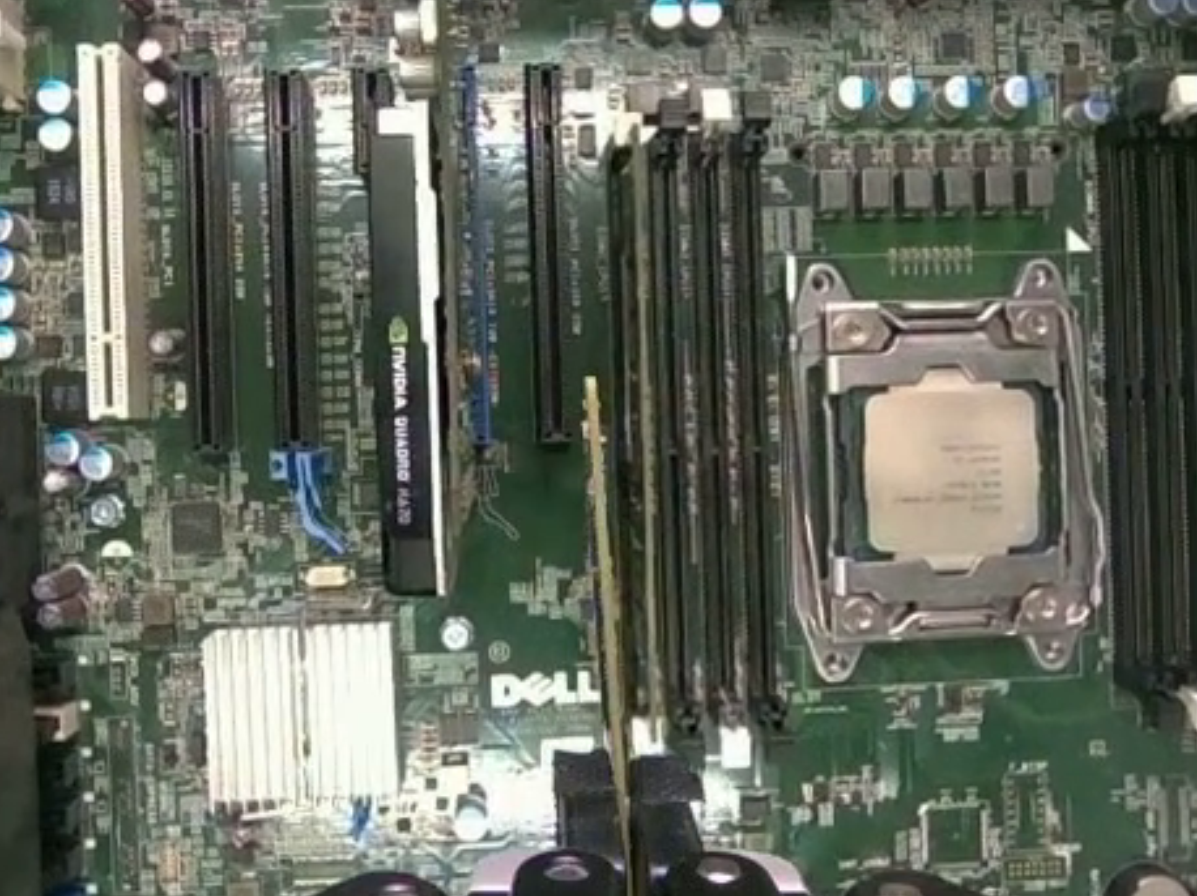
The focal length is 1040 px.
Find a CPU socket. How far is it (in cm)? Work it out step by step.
Location: (936, 416)
Opposite edges: (932, 301), (948, 634)
Size in the image = sqrt((948 - 932)^2 + (634 - 301)^2) = 333 px
Physical size: about 8.2 cm
Depth = focal length * physical size / size in the image = 1040 * 8.2 / 333 = 25.6 cm
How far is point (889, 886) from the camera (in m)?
0.110
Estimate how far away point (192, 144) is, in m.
0.243
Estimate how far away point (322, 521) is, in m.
0.245
